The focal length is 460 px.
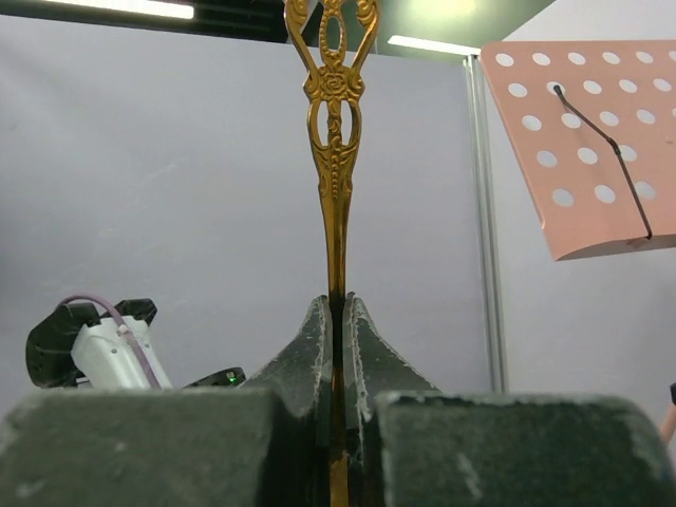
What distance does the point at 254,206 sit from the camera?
0.879 m

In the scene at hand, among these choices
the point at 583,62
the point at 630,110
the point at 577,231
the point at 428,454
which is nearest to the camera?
the point at 428,454

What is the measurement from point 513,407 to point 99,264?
34.01 inches

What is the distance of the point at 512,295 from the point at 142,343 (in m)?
0.779

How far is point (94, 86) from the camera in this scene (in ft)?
2.609

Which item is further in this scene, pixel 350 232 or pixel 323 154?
pixel 350 232

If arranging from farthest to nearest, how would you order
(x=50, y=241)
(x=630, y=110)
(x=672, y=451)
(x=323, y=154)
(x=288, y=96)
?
(x=288, y=96), (x=50, y=241), (x=672, y=451), (x=630, y=110), (x=323, y=154)

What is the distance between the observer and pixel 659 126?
0.419 meters

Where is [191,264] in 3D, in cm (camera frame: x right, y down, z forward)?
(-26.7, 2.0, 83.7)

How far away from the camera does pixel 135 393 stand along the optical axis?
0.113 ft

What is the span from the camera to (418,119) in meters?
1.007

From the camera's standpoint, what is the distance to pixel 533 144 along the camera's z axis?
0.408 metres

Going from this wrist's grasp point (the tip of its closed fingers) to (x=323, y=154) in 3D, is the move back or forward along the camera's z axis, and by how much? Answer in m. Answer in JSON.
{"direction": "back", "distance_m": 0.025}

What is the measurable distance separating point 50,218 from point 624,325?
38.07 inches

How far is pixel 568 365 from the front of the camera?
847mm

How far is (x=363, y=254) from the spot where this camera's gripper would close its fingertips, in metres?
0.807

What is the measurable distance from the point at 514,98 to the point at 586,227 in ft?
0.487

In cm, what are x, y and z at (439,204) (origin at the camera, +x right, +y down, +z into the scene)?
(22.8, -11.0, 101.9)

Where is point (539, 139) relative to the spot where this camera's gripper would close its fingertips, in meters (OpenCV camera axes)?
(0.182, -0.120, 0.260)

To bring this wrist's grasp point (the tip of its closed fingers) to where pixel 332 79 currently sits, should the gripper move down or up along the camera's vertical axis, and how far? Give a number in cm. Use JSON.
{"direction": "up", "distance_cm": 6.6}

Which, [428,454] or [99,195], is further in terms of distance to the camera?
[99,195]

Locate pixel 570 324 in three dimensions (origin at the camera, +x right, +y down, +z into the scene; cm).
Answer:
(43.3, 13.2, 83.8)

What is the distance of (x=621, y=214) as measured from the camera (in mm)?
368

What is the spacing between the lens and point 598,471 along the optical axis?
0.030 meters

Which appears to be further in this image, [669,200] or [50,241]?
[50,241]

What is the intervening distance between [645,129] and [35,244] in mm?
860

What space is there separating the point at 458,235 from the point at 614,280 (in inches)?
13.72
